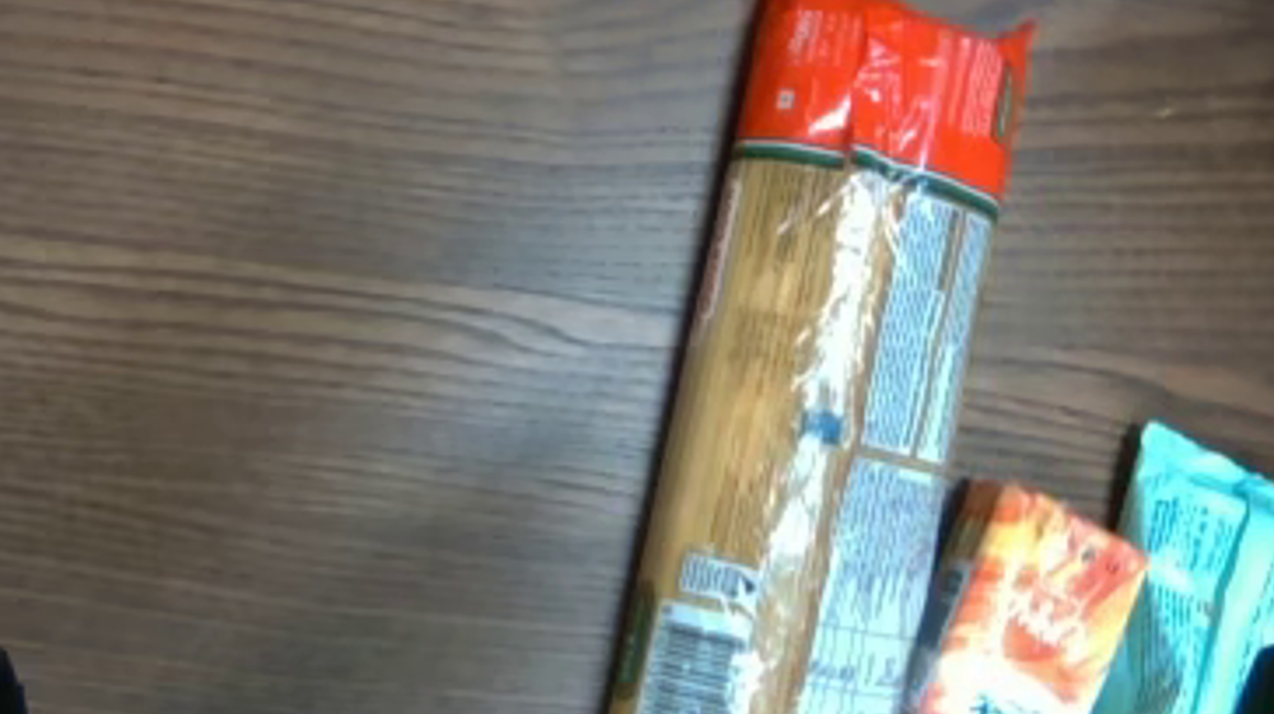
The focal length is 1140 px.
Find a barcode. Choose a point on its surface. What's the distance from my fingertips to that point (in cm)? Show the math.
Where the fingertips would meet: pixel (600, 711), depth: about 9.5 cm
Barcode: pixel (687, 705), depth: about 31.6 cm
Ahead = object depth - fingertip depth = 31.6 - 9.5 = 22.1 cm
Right of the fingertips: about 2.2 cm
Down from the fingertips: about 7.6 cm
Total distance = sqrt(ahead^2 + right^2 + down^2) = sqrt(22.1^2 + 2.2^2 + 7.6^2) = 23.5 cm
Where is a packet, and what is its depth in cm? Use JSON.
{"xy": [1254, 551], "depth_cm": 34.9}
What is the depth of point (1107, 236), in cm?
37.7
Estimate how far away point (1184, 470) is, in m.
0.36
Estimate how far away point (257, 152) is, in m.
0.34
